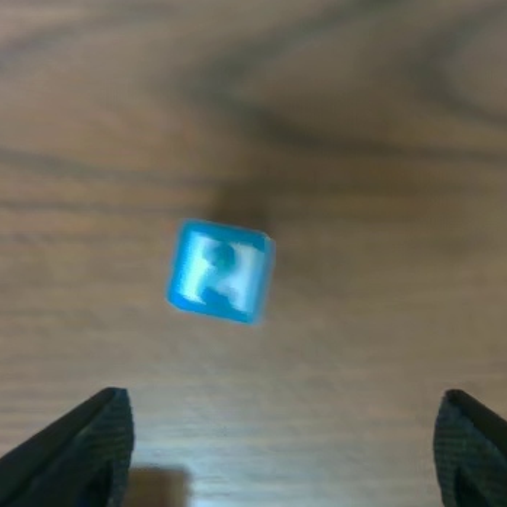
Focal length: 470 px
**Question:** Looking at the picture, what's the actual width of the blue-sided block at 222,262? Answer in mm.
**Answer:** 32 millimetres

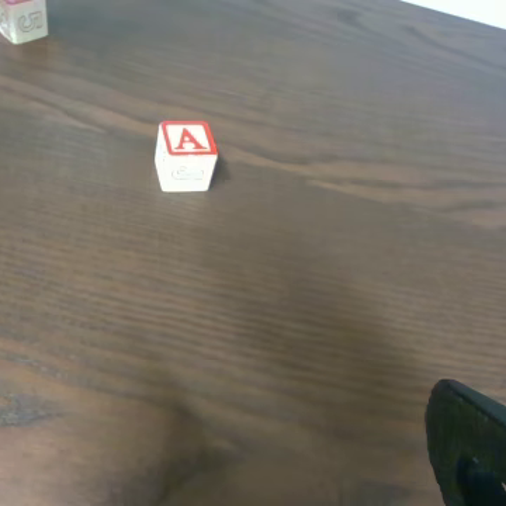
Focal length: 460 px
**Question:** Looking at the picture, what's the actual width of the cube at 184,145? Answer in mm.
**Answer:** 37 millimetres

